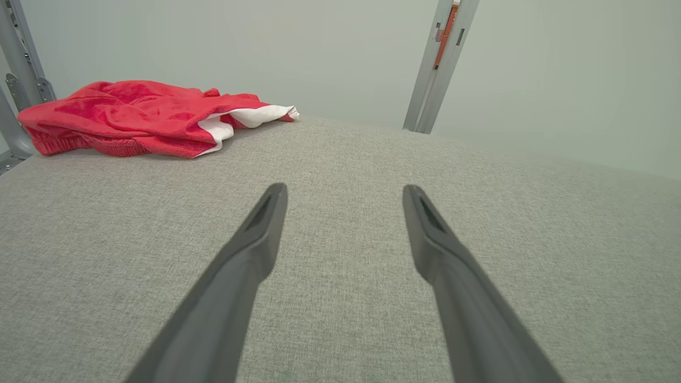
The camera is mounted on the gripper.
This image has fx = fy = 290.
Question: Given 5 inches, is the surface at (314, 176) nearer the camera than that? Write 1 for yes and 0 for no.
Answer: 0

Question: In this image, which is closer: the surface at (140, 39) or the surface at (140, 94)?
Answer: the surface at (140, 94)

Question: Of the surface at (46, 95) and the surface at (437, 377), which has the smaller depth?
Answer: the surface at (437, 377)

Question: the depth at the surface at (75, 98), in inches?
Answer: 11.3 inches

